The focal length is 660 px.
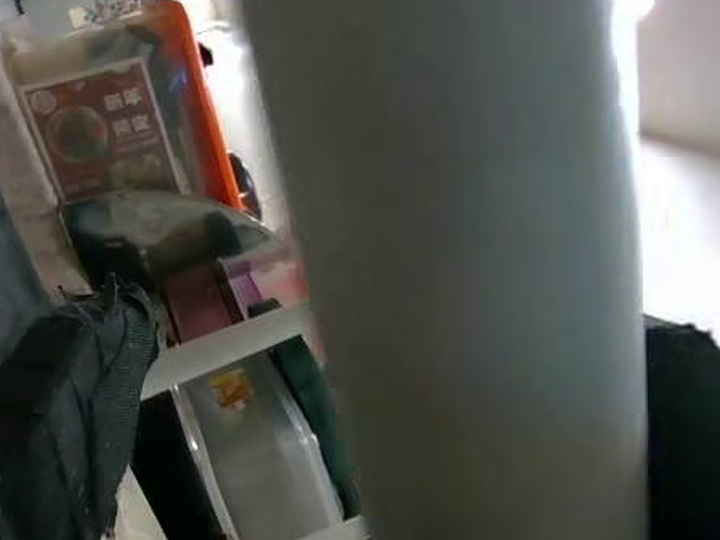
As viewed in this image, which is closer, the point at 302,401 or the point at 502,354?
the point at 502,354

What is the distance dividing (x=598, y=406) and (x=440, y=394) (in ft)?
0.05

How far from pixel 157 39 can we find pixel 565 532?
1076 mm

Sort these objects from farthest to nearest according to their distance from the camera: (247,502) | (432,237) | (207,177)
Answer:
(207,177) > (247,502) > (432,237)

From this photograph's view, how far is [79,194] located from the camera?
101.6 centimetres

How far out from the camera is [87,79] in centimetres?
96.8

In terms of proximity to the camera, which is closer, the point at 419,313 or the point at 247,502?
the point at 419,313

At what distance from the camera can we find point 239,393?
97.3cm

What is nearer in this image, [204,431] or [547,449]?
[547,449]

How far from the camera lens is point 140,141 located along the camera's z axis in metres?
1.03

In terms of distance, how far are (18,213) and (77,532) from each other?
101.3 cm

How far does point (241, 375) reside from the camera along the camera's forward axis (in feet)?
3.28

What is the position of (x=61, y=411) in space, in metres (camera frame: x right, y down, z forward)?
(-0.032, 0.015, 0.068)

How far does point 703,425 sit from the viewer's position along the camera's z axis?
0.07 m

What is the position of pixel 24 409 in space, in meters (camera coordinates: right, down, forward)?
(-0.034, 0.014, 0.065)

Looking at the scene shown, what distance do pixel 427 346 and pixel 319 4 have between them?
0.098 ft

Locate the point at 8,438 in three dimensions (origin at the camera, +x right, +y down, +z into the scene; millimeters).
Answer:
(-34, 16, 61)

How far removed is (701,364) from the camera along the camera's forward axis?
0.07 m

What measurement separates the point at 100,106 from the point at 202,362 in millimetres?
550

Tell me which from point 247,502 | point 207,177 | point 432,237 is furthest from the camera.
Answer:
point 207,177

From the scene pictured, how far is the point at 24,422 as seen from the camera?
63 millimetres

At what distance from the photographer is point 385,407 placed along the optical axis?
61mm

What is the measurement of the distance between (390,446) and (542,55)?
0.121ft
